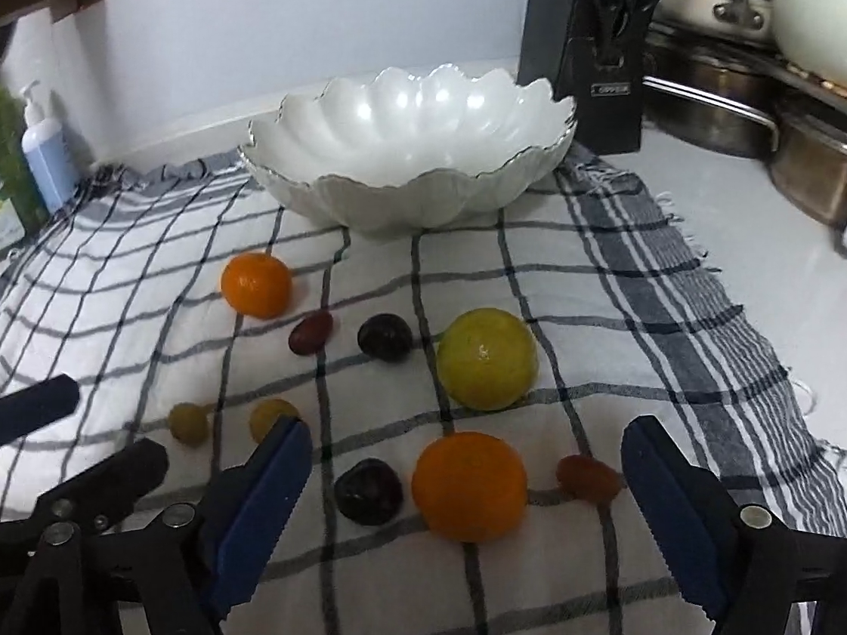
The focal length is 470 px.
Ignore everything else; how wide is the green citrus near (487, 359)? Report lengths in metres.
Around 0.047 m.
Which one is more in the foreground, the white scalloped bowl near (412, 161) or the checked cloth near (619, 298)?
The checked cloth.
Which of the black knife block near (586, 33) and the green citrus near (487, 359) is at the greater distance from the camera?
The black knife block.
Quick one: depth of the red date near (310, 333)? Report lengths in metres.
Around 0.252 m.
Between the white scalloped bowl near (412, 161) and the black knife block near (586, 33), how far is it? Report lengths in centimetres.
Around 20.5 cm.
